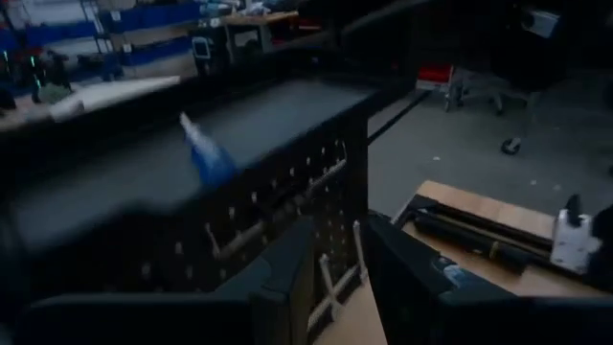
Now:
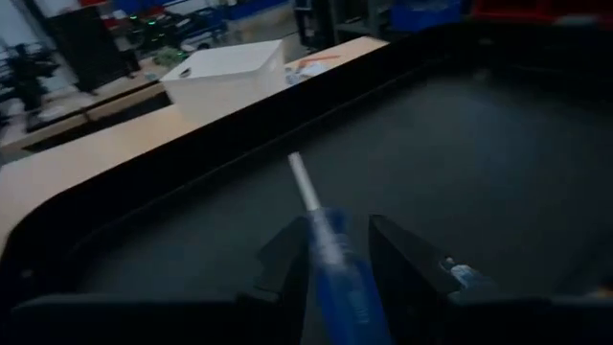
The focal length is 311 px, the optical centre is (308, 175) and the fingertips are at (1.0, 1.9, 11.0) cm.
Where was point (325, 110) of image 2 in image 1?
[212, 101]
